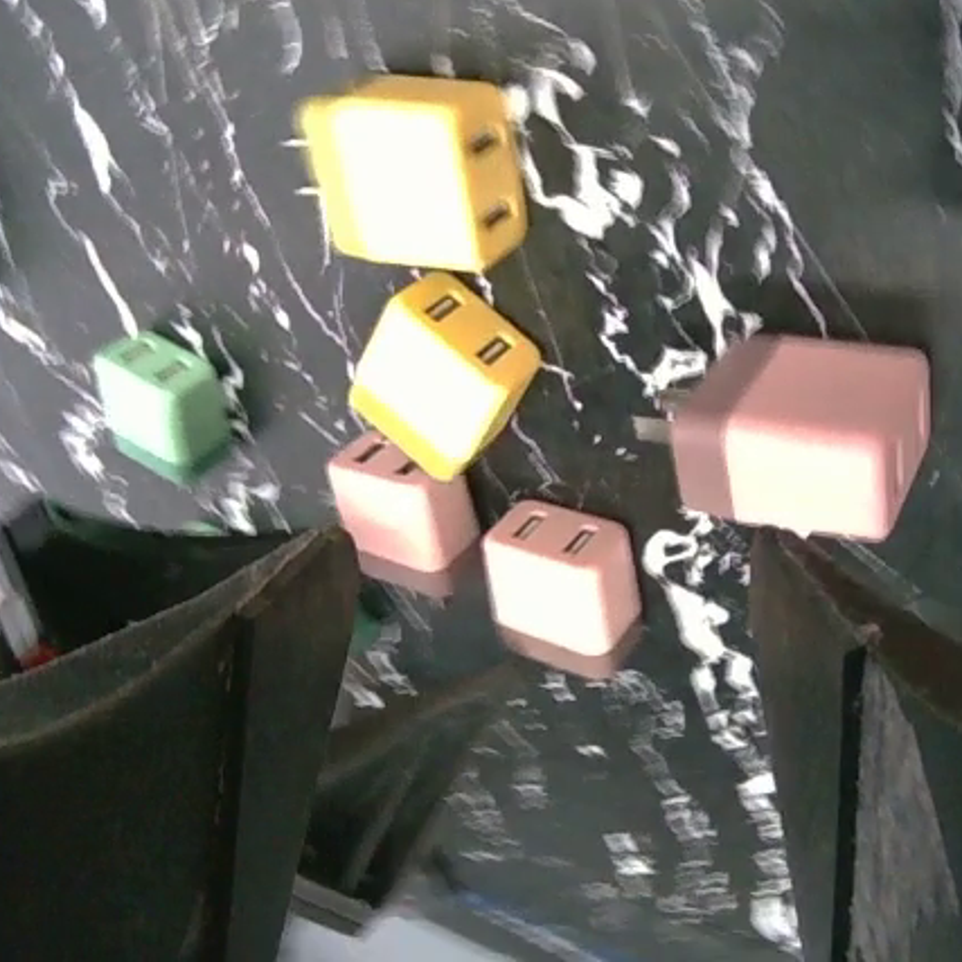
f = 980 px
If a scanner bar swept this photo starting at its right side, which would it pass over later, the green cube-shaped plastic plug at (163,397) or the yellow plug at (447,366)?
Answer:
the green cube-shaped plastic plug
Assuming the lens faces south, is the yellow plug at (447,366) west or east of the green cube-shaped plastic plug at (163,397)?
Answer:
west
